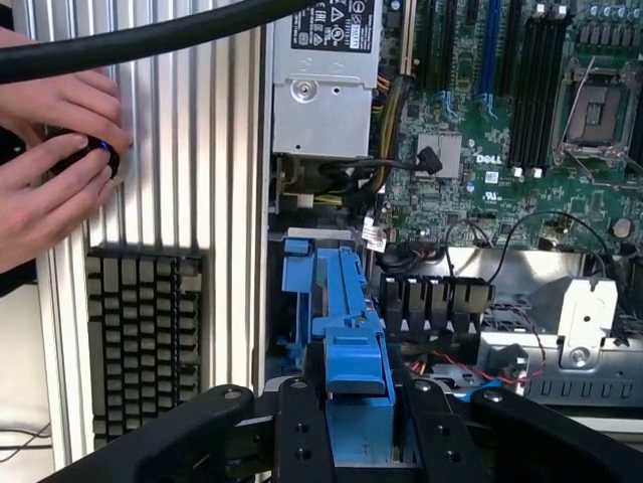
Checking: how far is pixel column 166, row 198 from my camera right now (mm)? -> 433 mm
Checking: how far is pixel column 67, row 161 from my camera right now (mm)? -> 366 mm
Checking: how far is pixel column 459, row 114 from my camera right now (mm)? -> 396 mm
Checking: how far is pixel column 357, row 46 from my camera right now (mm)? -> 245 mm
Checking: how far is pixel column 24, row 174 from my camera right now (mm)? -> 315 mm
